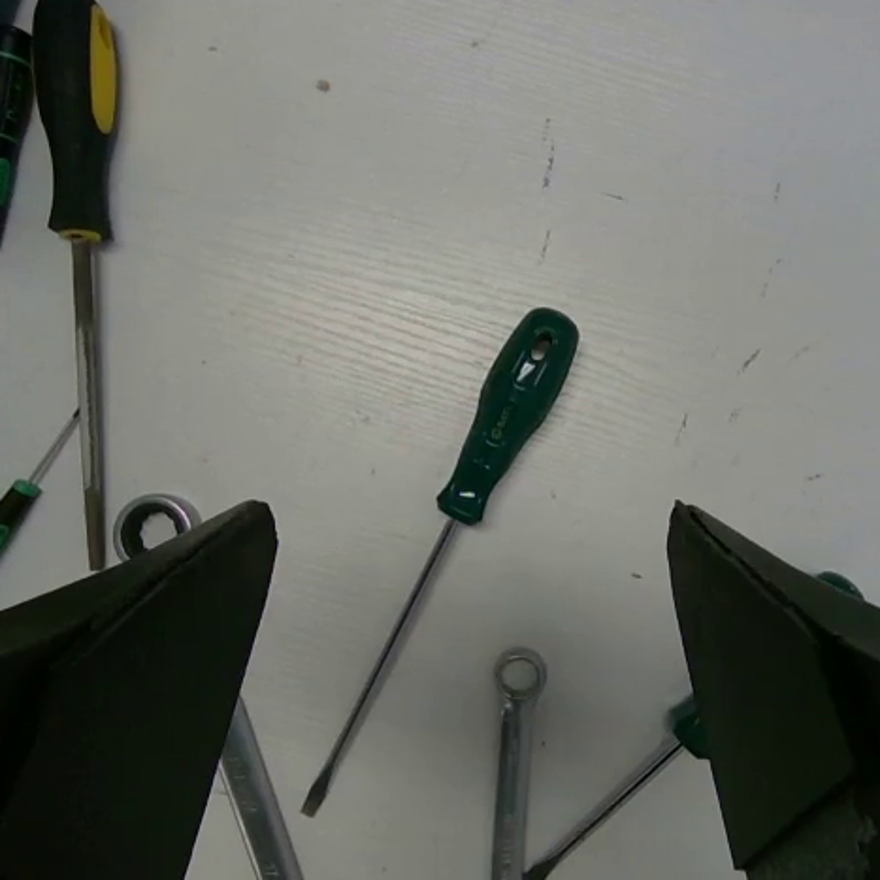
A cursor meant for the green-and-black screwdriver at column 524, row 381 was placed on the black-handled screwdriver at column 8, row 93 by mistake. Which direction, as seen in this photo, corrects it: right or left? Right.
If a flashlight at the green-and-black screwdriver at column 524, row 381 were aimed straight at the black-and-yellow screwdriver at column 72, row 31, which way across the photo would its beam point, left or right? Left.
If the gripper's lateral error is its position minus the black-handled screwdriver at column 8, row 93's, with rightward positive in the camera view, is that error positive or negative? Positive.
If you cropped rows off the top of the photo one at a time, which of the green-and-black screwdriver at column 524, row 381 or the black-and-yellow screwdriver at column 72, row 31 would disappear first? The black-and-yellow screwdriver.
